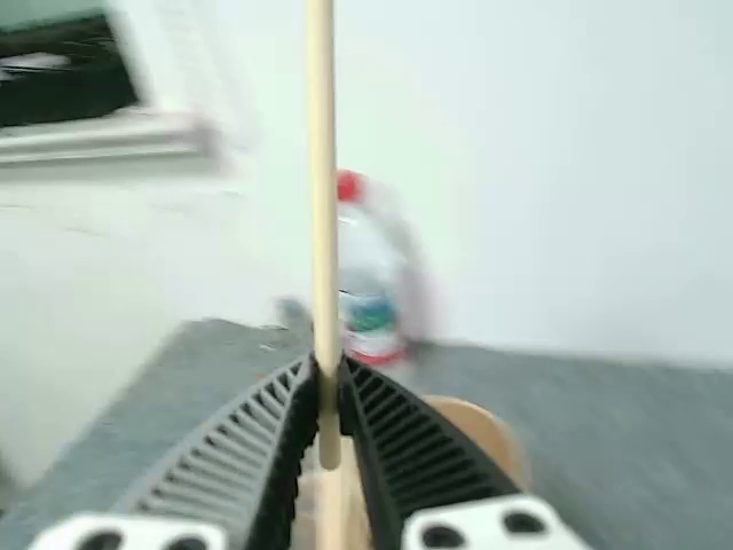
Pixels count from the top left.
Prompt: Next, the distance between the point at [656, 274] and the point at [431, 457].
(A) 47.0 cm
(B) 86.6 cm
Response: A

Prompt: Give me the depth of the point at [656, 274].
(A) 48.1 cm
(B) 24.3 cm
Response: A

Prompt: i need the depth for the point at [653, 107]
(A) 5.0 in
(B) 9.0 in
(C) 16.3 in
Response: C

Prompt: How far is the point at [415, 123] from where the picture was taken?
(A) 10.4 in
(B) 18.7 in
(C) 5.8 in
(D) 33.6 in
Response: B

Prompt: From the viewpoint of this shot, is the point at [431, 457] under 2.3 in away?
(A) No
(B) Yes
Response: A

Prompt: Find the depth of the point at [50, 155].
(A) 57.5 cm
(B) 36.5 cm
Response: A

